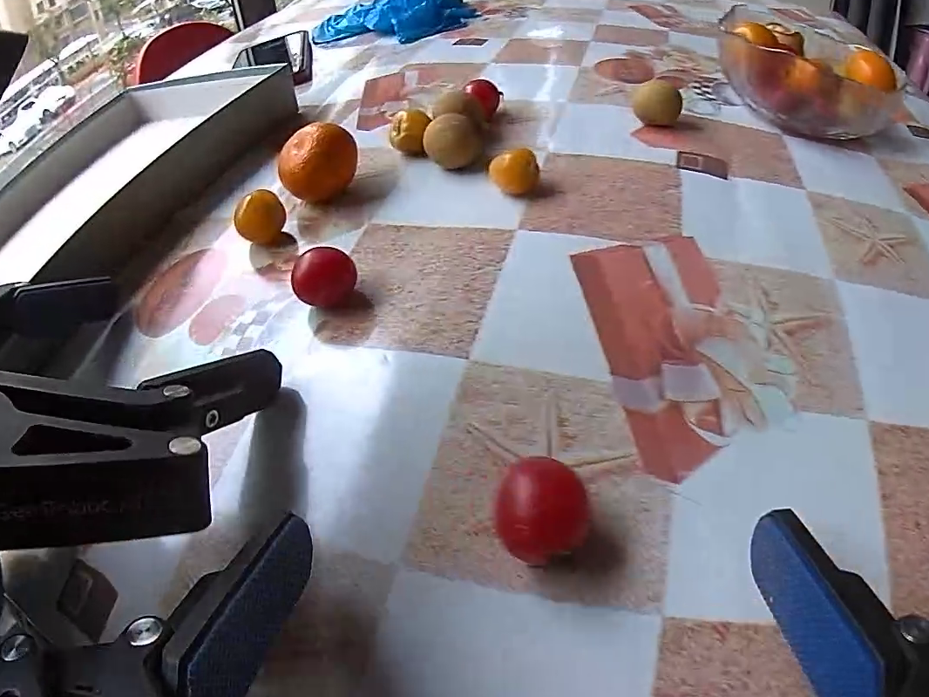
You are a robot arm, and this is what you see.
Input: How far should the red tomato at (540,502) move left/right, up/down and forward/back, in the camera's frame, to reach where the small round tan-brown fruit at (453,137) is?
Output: Left: 3.6 cm, up: 13.0 cm, forward: 11.3 cm.
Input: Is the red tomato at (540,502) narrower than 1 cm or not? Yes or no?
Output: No.
